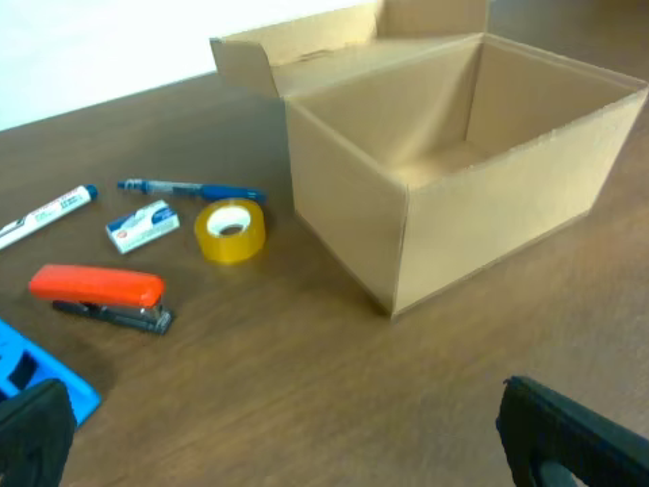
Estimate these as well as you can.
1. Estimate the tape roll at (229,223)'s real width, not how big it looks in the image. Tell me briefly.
52 mm or so.
